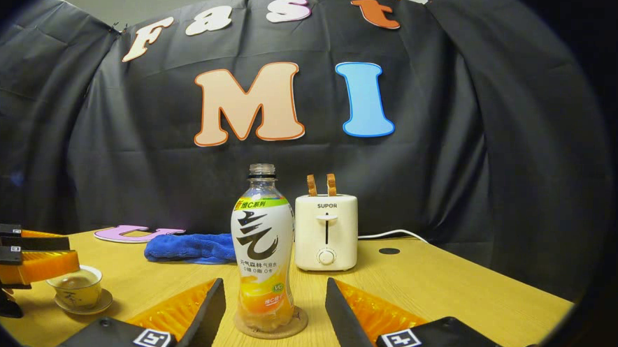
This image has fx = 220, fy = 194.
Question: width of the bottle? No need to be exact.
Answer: That'd be about 56 millimetres.

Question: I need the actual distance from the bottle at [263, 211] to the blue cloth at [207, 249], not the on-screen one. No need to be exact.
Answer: ~347 millimetres

